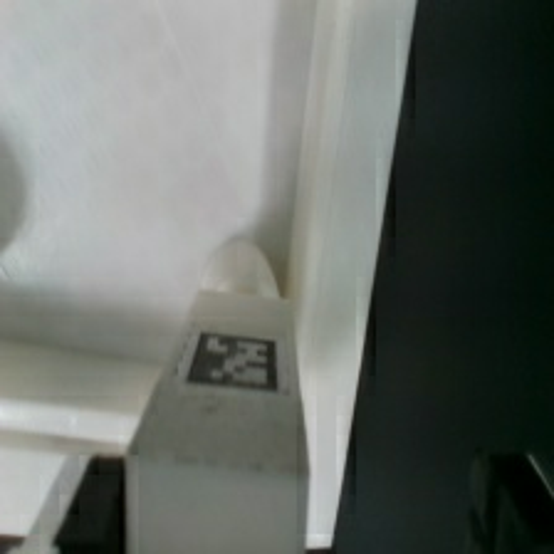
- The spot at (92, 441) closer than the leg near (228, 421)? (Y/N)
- N
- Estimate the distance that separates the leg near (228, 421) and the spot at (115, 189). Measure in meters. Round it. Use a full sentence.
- A straight line from the leg near (228, 421) to the spot at (115, 189) would be 0.09 m long.
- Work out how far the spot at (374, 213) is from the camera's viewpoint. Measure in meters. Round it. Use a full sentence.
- The spot at (374, 213) appears at a camera distance of 0.14 m.
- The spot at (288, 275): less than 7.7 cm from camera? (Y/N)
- N
